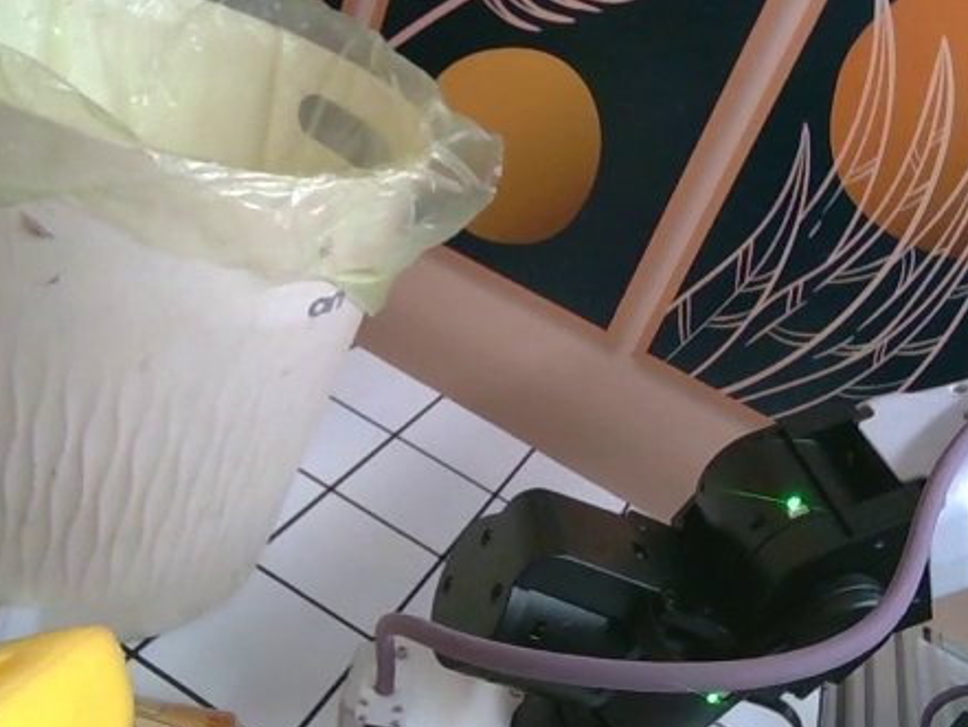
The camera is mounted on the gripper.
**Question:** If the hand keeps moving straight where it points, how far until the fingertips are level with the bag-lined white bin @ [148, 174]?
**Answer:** 24.7 cm.

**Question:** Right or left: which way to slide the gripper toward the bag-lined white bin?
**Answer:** Left.

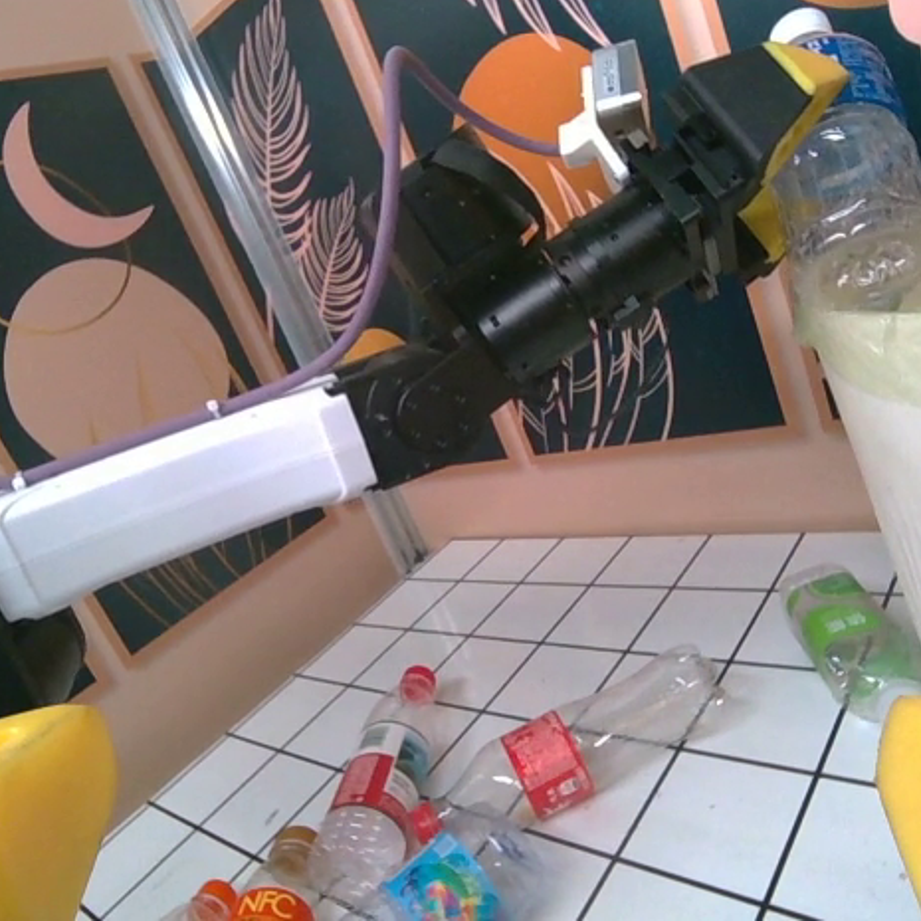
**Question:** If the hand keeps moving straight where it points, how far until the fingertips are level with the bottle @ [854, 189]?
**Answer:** 30.6 cm.

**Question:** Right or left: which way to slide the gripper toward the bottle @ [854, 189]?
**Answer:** Right.

